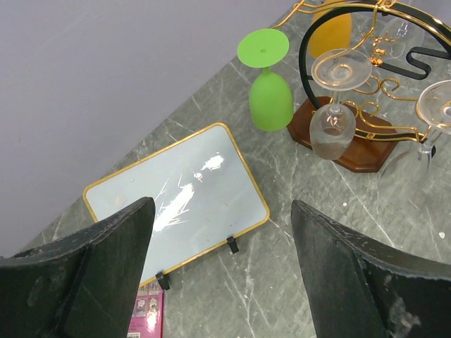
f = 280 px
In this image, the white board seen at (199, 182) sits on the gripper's left.
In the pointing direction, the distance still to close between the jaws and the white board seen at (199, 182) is 9 in.
